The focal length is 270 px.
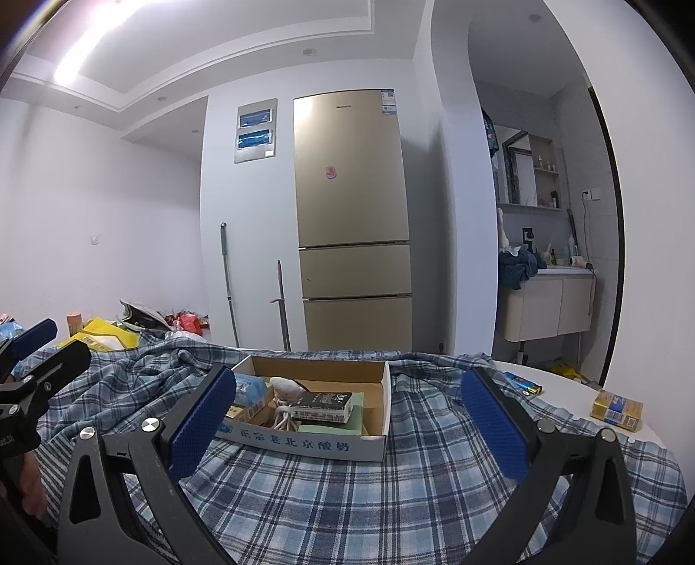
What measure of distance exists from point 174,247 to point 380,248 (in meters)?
2.891

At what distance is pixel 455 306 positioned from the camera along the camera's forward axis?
133.4 centimetres

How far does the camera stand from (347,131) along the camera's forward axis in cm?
114.2

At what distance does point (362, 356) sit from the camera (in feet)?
1.768

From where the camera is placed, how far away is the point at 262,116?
1.627 metres

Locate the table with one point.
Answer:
[569,393]

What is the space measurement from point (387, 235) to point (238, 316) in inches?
50.49

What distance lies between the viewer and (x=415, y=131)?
5.158 feet

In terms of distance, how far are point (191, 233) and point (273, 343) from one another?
232.2 cm

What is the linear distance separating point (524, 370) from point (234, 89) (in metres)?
2.506

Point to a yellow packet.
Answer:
(617, 411)

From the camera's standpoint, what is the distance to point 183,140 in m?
2.411

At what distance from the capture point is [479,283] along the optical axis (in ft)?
4.174

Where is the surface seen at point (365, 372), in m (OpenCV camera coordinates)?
(0.031, 0.132, 0.418)

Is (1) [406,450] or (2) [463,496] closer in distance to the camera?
(2) [463,496]

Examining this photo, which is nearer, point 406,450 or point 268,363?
point 406,450

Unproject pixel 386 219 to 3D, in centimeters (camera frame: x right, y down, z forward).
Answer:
(18.5, -33.1, 120.3)

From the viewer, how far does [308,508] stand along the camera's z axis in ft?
0.586

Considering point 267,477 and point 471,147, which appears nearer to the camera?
point 267,477
